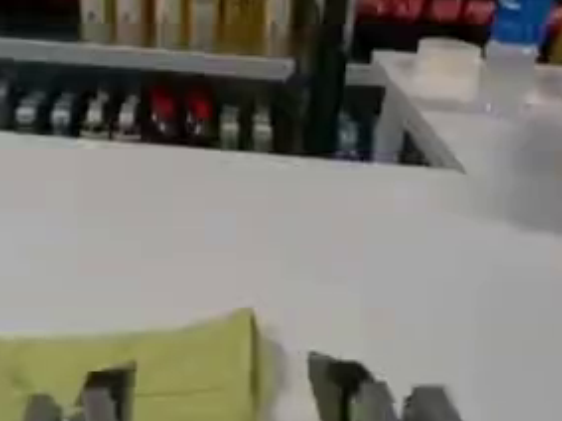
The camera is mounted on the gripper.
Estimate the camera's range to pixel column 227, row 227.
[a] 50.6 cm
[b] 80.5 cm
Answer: a
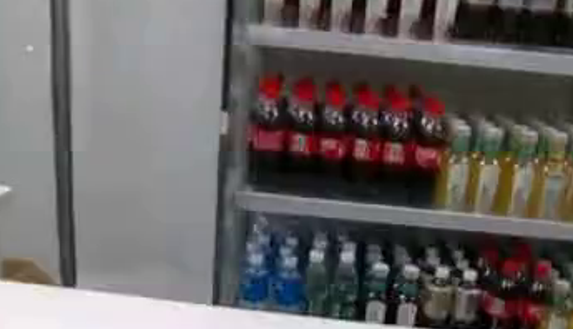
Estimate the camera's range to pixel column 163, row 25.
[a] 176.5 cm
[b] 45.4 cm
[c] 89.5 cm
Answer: a
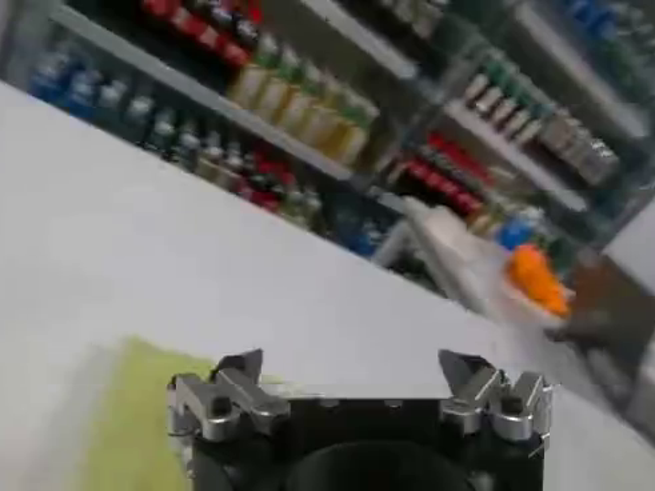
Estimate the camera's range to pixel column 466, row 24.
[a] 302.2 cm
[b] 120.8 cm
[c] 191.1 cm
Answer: b
